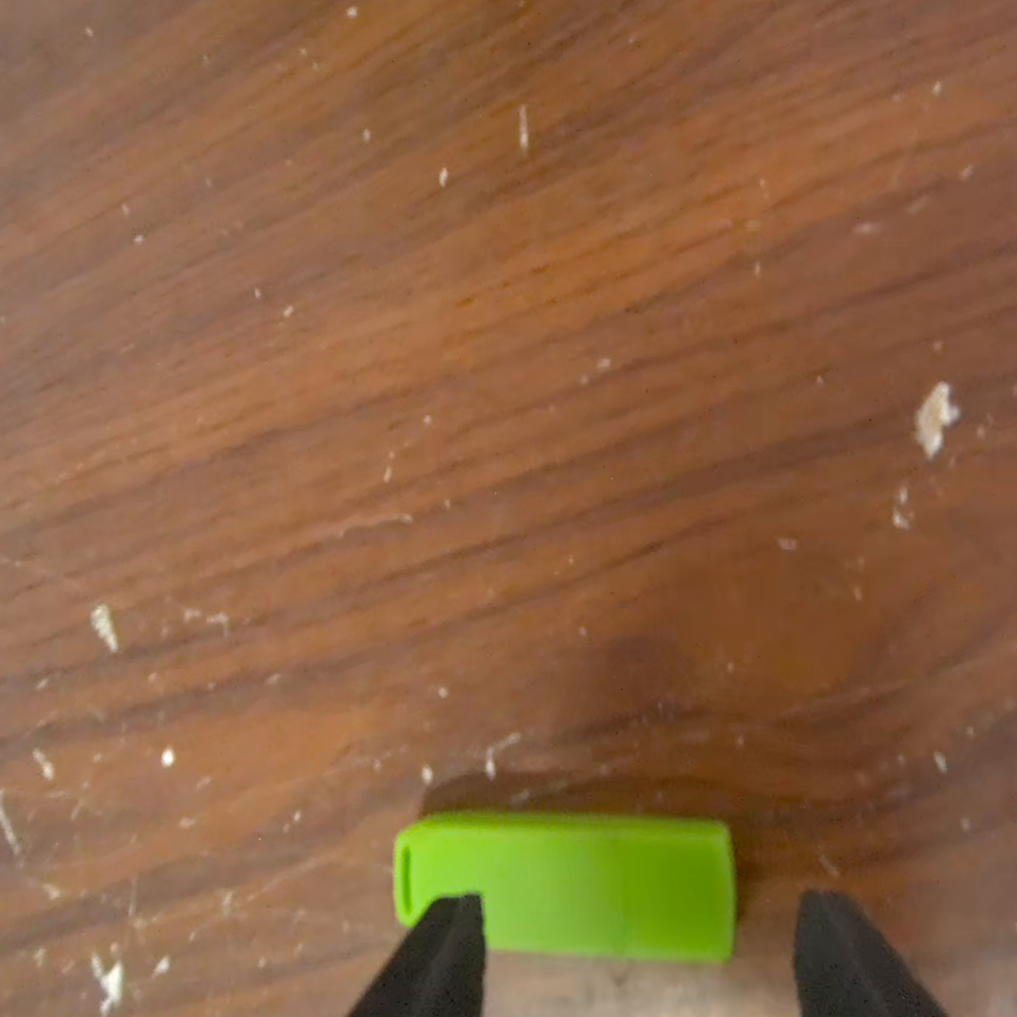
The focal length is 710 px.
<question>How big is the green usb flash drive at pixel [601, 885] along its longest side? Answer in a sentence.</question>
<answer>Based on the photo, the length of the green usb flash drive at pixel [601, 885] is estimated at 2.3 in.</answer>
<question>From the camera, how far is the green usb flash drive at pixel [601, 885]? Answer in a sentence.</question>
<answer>The range from the camera to the green usb flash drive at pixel [601, 885] is 4.6 in.</answer>
